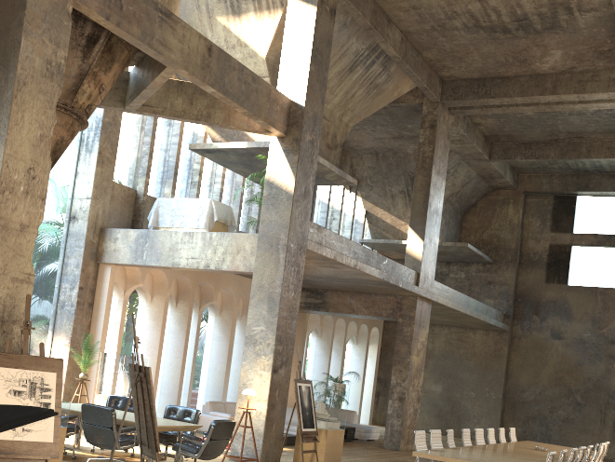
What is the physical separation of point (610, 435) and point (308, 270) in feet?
46.9

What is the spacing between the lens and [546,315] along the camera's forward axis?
2834 centimetres

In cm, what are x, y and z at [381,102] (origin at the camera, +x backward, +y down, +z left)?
(-2087, -315, -180)

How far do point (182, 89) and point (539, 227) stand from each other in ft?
59.7

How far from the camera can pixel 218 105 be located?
1427 centimetres

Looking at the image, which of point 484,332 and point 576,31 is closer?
point 576,31

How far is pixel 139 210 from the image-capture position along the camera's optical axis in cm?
1753

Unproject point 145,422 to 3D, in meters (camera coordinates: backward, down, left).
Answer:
(-9.05, 2.17, 1.84)

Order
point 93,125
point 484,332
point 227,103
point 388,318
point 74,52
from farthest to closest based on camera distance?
point 484,332 → point 388,318 → point 93,125 → point 227,103 → point 74,52

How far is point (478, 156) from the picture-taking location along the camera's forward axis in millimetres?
25866

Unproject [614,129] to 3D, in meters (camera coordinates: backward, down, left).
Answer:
(-23.72, -2.75, -8.49)

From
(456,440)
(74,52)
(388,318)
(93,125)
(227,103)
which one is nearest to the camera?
(74,52)

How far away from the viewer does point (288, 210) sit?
1417 centimetres

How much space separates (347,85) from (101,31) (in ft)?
29.5

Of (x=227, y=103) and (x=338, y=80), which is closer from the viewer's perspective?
(x=227, y=103)

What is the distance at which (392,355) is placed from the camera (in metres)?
30.1

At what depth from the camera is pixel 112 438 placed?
10.6m

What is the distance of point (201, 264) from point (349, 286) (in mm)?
5836

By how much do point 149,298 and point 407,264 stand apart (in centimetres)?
665

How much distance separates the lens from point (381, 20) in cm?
1772

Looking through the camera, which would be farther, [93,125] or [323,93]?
[93,125]

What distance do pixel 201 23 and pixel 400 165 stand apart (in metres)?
10.9

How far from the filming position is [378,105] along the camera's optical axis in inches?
822
